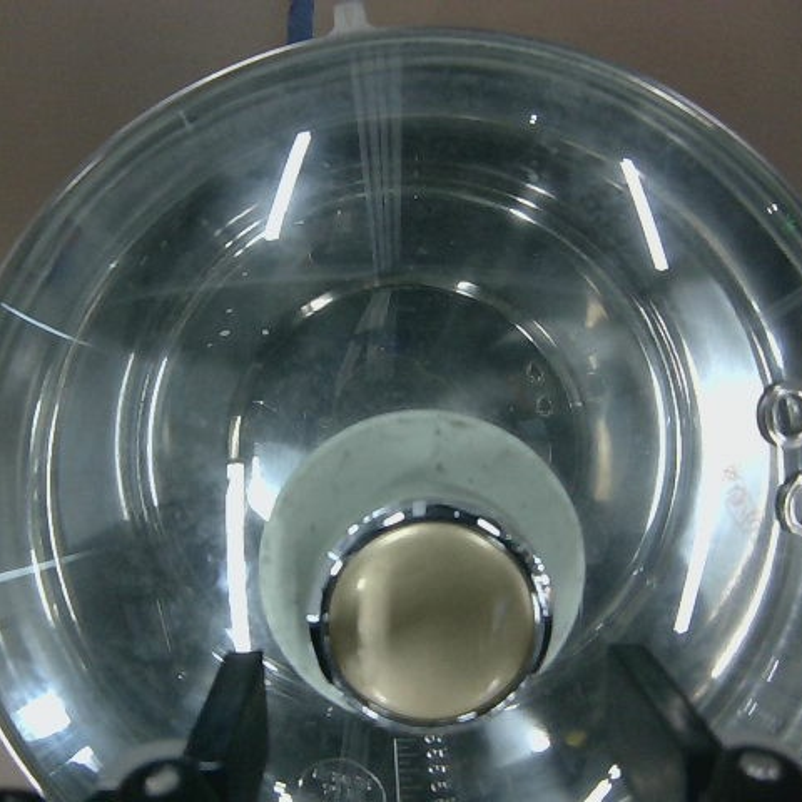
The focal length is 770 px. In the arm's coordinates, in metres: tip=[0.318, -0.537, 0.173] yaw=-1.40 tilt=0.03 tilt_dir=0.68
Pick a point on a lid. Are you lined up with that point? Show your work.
Lid: at (679, 475)
Going straight down, the gripper lands at: (434, 686)
Offset right in the picture: about 0.080 m
Offset up in the picture: about 0.030 m
Picture right, in the arm's axes = (cos(yaw), sin(yaw)) = (cos(-1.40), sin(-1.40)) = (0.170, -0.985)
Picture up, in the arm's axes = (-sin(yaw), cos(yaw)) = (0.985, 0.170)
Move = offset right * picture right + offset up * picture up = 0.080 * (0.170, -0.985) + 0.030 * (0.985, 0.170) = (0.043, -0.074) m
Goal = tip + move = (0.318, -0.537) + (0.043, -0.074) = (0.361, -0.611) m
Distance to move = sqrt(0.043^2 + (-0.074)^2) = 0.086 m
Lined up (within 0.02 m)? 0.086 >= 0.02, so no
